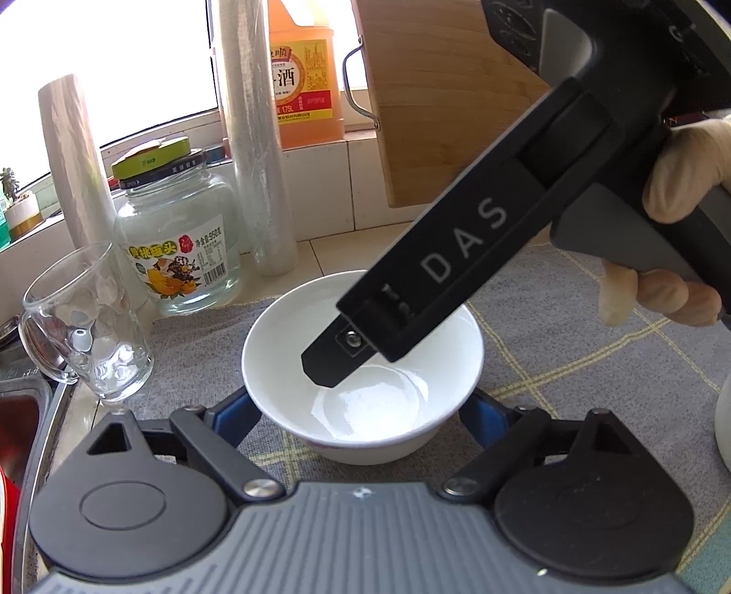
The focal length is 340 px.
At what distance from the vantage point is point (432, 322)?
6.8cm

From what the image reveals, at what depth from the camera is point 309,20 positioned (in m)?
0.268

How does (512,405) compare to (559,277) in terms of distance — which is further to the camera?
(559,277)

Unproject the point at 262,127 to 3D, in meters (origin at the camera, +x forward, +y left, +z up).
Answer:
(0.255, 0.086, 0.153)

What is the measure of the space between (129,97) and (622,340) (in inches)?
25.67

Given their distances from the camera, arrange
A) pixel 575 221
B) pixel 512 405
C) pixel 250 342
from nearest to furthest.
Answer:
pixel 575 221 < pixel 250 342 < pixel 512 405

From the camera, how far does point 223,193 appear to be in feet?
0.884

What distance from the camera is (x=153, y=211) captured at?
0.224 meters

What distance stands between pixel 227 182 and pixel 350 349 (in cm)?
24.3

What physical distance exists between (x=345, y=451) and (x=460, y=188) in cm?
9.6

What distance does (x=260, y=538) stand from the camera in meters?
0.045

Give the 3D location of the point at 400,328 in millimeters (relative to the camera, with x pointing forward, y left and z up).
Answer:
(70, -8, -5)

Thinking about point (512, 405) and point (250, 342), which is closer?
point (250, 342)

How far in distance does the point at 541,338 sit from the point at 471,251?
198mm

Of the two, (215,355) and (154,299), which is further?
(154,299)

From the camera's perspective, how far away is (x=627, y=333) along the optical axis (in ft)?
0.705

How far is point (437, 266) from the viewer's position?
0.216 feet

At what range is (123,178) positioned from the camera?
0.207 meters

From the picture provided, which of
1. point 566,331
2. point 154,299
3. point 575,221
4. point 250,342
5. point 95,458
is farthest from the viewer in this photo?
point 154,299

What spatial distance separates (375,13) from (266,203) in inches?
8.79

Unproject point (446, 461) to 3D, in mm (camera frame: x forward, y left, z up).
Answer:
(156, -42, -78)

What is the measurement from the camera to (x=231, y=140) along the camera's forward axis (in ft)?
0.835

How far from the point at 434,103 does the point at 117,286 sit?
0.314 meters
